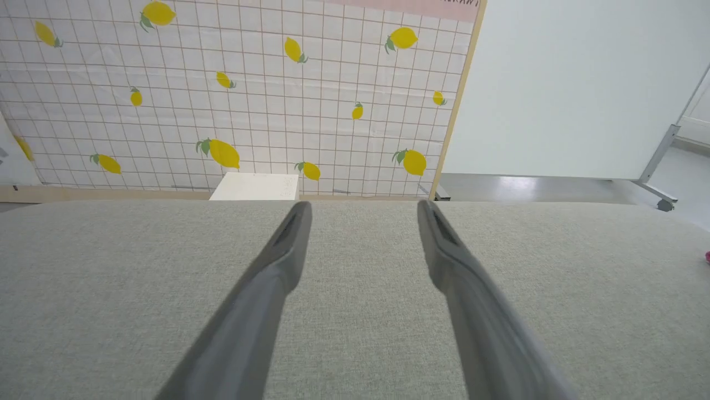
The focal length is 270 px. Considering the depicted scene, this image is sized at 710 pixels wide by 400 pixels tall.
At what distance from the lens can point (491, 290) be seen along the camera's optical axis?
2.89 inches

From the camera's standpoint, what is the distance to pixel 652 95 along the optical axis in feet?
3.432

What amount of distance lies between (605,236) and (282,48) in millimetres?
751

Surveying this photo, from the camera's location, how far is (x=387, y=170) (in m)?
0.905

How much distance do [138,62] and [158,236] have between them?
63.4cm

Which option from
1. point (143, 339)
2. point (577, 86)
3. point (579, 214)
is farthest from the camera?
point (577, 86)

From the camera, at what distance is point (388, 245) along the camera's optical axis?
295mm

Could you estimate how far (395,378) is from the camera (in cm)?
17.7

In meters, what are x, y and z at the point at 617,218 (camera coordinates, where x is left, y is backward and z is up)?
(-0.416, -0.411, -0.044)

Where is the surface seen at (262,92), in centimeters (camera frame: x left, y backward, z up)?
(24.8, -73.9, 26.7)

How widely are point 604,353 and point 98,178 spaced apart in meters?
1.178

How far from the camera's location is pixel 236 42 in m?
0.671

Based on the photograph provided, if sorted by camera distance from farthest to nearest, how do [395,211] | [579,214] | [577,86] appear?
[577,86]
[579,214]
[395,211]

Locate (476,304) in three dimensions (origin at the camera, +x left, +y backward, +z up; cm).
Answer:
(-3.3, -7.2, -3.1)

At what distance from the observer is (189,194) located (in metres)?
0.876

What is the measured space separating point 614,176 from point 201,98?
1.750 m

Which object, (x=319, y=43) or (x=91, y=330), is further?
(x=319, y=43)

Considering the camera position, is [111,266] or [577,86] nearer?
[111,266]

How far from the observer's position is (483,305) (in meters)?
0.071

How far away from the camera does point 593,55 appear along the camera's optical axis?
0.945 m

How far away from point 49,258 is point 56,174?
2.770ft

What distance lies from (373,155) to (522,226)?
56.5 centimetres

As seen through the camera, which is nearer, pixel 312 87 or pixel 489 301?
pixel 489 301
